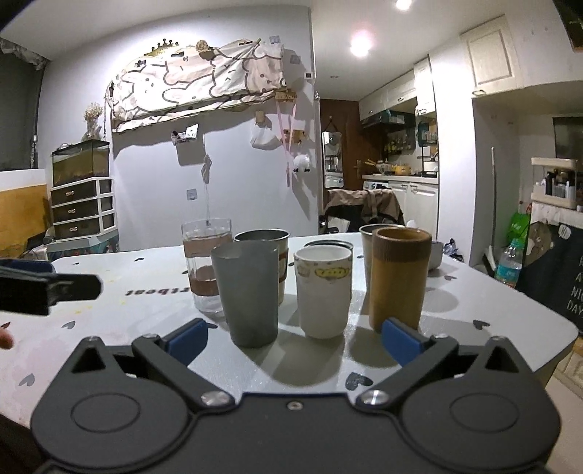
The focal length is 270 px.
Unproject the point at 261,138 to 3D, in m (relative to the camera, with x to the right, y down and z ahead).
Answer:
(-0.182, -0.576, 1.274)

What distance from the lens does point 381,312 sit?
0.308 metres

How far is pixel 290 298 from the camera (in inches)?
16.57

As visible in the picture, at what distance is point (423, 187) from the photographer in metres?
2.091

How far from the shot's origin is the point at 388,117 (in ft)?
8.577

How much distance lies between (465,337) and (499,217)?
1741 millimetres

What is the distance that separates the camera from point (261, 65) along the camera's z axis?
1131 mm

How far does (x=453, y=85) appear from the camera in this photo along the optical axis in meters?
1.407

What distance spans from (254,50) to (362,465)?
61.46 inches

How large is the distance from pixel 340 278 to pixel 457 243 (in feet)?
5.863

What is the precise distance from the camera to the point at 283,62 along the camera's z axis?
3.852ft

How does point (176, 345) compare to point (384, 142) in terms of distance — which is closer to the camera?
point (176, 345)

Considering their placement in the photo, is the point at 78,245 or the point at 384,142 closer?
the point at 78,245

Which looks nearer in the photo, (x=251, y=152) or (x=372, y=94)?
(x=251, y=152)

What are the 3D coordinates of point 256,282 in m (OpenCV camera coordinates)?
(-0.043, 0.029, 0.277)

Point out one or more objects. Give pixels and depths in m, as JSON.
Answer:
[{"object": "grey tumbler", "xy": [249, 294], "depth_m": 0.281}, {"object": "bamboo cup", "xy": [399, 279], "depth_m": 0.283}, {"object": "plastic bottle", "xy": [510, 263], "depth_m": 1.257}, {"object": "white paper cup", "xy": [323, 291], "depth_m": 0.283}]

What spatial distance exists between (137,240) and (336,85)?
257.9 centimetres
